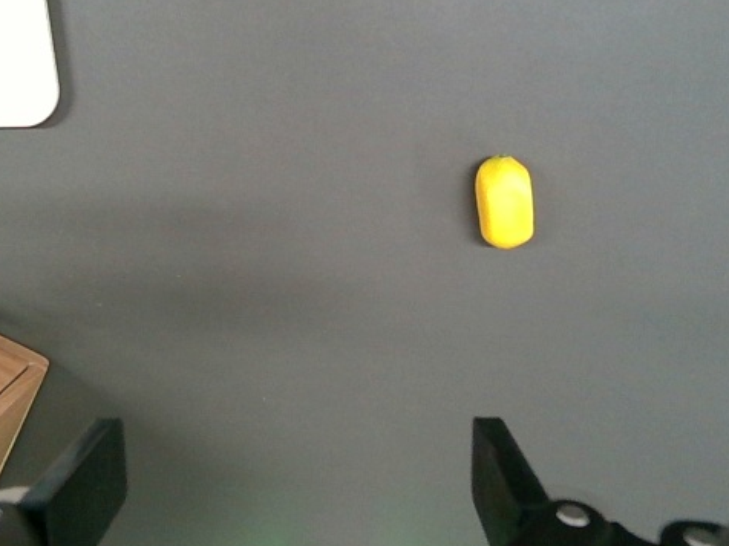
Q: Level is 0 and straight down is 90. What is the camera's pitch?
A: Around 69 deg
